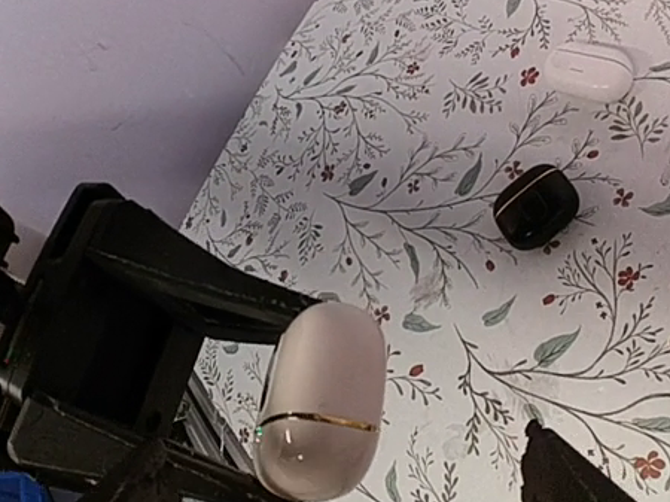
### distance from fingertips to the black round case? Write "not visible" for anything that's not in the picture.
23.1 cm

